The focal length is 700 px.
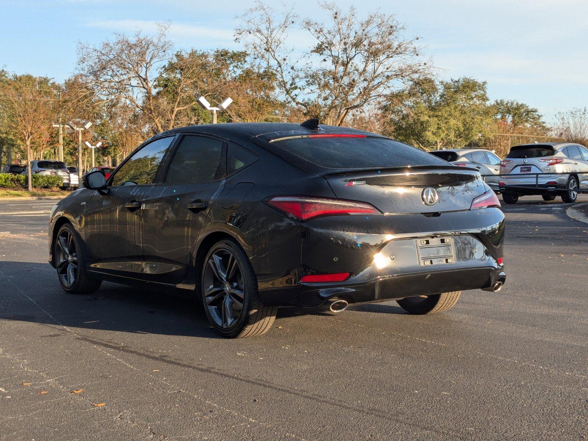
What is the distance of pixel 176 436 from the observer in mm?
3279

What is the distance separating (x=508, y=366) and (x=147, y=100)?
3586 cm

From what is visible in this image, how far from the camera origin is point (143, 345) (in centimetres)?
503

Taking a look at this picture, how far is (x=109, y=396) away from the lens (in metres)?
3.88

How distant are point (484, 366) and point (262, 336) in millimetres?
1674

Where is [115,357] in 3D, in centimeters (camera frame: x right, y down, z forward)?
(-119, 92, 469)

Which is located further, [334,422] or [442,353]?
[442,353]

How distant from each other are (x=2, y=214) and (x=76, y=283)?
52.7 feet

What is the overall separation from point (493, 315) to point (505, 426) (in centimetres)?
269

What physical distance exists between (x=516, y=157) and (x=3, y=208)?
59.8 feet

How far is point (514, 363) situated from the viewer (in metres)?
4.45

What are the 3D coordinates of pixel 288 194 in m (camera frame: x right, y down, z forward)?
(-0.04, -0.17, 4.62)

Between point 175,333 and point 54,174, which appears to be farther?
point 54,174

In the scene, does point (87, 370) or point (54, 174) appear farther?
point (54, 174)

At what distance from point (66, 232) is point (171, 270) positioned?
223 centimetres

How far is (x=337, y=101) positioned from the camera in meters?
38.4

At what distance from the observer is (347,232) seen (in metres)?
4.50

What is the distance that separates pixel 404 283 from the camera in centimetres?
464

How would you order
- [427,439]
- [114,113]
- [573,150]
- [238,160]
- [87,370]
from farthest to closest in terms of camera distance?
1. [114,113]
2. [573,150]
3. [238,160]
4. [87,370]
5. [427,439]

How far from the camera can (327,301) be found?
4512 millimetres

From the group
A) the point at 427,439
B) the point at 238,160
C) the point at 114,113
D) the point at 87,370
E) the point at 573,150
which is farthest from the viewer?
the point at 114,113

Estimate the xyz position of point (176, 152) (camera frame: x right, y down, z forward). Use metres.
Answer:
(-1.00, -0.58, 5.98)

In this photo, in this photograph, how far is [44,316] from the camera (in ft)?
20.0
